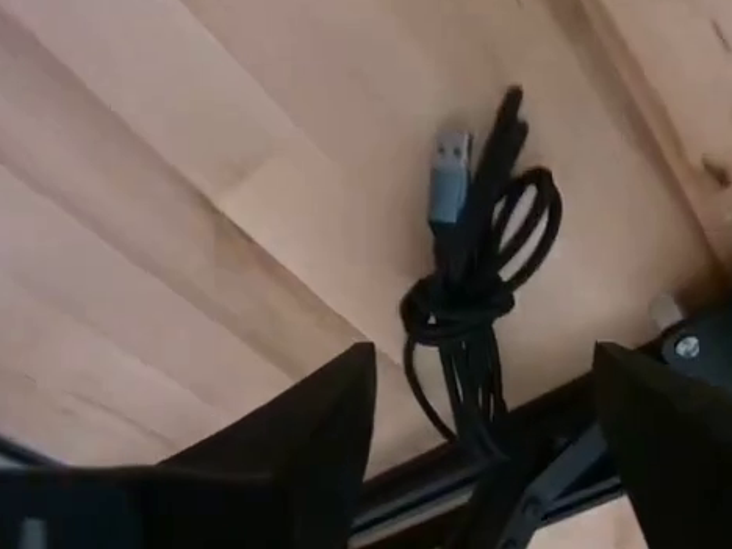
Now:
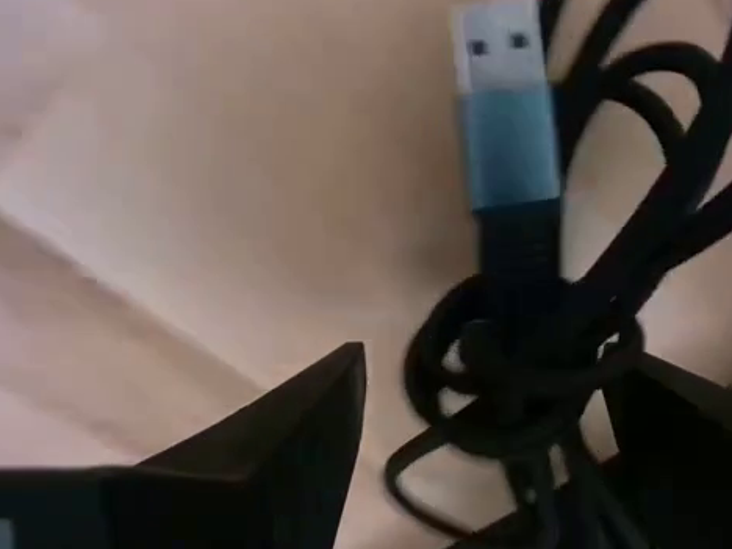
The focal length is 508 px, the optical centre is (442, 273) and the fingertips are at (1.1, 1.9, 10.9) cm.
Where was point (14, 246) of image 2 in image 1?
[229, 230]
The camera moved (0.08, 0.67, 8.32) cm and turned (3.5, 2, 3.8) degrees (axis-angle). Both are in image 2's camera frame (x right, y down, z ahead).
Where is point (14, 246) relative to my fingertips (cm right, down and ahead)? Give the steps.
Same point in image 1: (229, 230)
Lens distortion: small
With the camera's turn undone = (229, 230) rotated by (-3.5, -2, -3.8) degrees = (207, 276)
Parallax in x = 207 - 14 = 193 px
Pixels from centre = 207 - 442 = -235 px
Depth = (focal length * move right - pixels from centre * move ahead) / parallax = (508 * 0.08 - (-235) * 8.32) / 193 = (40.64 - (-1955.2)) / 193 = 1995.84 / 193 = 10.3 cm
Right of the camera = (x - centre x) * depth / focal length = (14 - 442) * 10.3 / 508 = -8.7 cm
Down from the camera = (y - centre y) * depth / focal length = (246 - 273) * 10.3 / 508 = -0.5 cm
From the fingertips = (right, down, depth) - fingertips = (-8.7, -0.5, 10.3) - (1.1, 1.9, 10.9) = (-9.8, -2.4, -0.6) cm
Is that point where the fingertips would close? no
